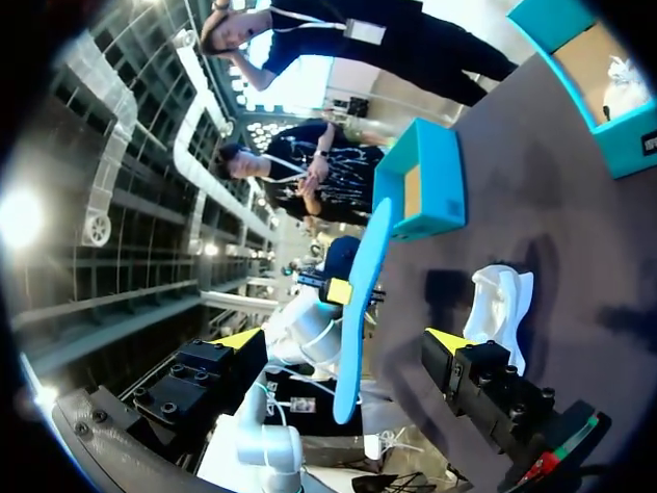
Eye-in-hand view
I need to know: is pixel <250, 209> over 2000 cm from the camera?
no

What depth does the camera see pixel <242, 370> at?
8.2 cm

How far off is pixel <428, 387> from whoever took this picture?
50.4 cm

Relative to the camera, is pixel <317, 440> farther off than pixel <201, 210>?
no

Along the viewing direction, how far away is pixel <466, 381>?
5.8 cm

Does the gap between the lens and pixel <179, 152> exceed 710 cm?
no

Roughly how far is pixel <242, 370> from pixel <179, 152> in the actual scene?
543.9 cm

